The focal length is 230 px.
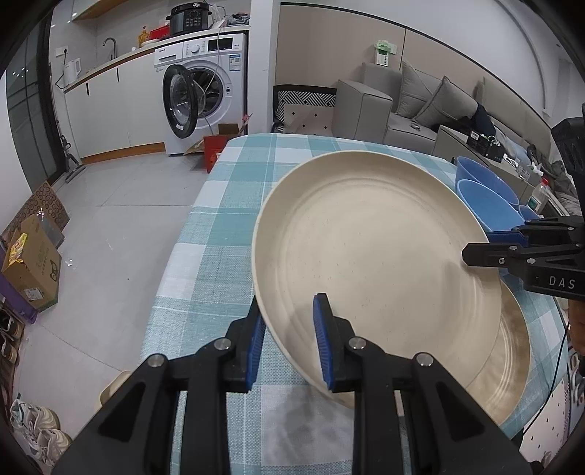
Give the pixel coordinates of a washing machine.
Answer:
(205, 88)

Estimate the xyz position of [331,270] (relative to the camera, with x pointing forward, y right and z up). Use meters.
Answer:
(0.144, 0.026, -0.018)

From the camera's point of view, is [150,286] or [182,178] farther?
[182,178]

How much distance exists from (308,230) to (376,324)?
7.8 centimetres

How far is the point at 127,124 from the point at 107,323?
1.552 m

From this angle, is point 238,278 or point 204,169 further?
point 204,169

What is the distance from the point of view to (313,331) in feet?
0.385

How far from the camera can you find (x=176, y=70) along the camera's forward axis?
0.805 meters

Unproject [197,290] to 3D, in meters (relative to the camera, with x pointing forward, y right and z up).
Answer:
(0.209, -0.094, -0.048)

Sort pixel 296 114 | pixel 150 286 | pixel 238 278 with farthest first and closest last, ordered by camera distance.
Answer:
pixel 296 114
pixel 150 286
pixel 238 278

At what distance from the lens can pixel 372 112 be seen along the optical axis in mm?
1002

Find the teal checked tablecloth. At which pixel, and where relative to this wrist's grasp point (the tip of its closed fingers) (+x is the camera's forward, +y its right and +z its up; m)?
[219, 227], offset (0.145, -0.090, 0.055)

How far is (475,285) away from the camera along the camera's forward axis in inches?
5.42

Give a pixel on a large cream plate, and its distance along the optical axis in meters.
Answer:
[373,256], 0.153 meters

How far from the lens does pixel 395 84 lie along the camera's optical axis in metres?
1.306

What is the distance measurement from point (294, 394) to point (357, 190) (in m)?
0.174

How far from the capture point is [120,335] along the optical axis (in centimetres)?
55.1

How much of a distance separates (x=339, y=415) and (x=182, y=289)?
0.617 ft

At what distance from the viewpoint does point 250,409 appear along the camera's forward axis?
13.7cm

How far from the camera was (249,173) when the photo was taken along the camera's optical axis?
37.4 centimetres
